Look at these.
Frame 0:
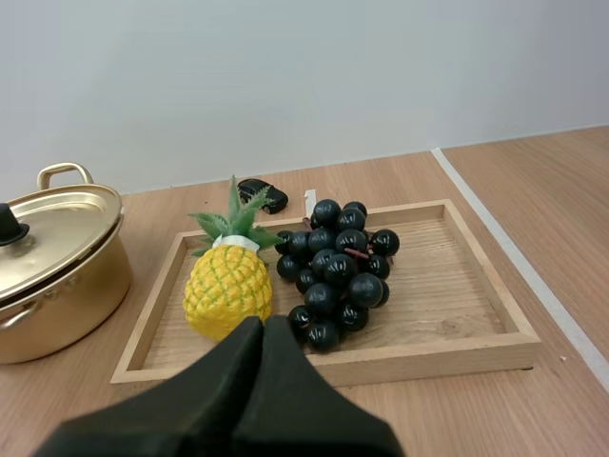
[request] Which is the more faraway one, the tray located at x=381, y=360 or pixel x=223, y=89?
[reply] pixel x=223, y=89
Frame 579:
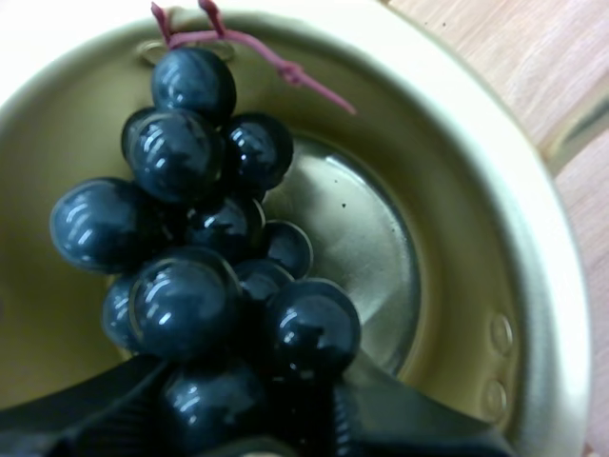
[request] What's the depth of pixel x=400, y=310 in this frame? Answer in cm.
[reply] 14.1
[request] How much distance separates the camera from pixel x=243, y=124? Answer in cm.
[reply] 9.8
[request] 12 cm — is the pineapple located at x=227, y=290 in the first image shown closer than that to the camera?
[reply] No.
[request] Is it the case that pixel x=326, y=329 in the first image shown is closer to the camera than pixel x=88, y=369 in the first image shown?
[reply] Yes.
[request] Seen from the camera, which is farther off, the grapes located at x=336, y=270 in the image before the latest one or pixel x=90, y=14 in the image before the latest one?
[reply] pixel x=90, y=14 in the image before the latest one
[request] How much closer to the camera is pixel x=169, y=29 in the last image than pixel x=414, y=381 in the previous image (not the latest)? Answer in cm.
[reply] 13.7
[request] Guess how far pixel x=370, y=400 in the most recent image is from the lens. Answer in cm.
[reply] 6.5
